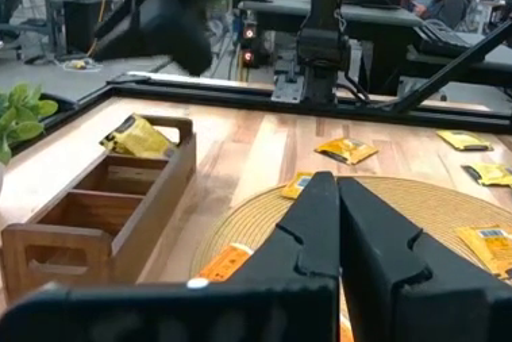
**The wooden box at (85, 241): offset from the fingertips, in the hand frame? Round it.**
16 centimeters to the left, 13 centimeters down, 16 centimeters forward

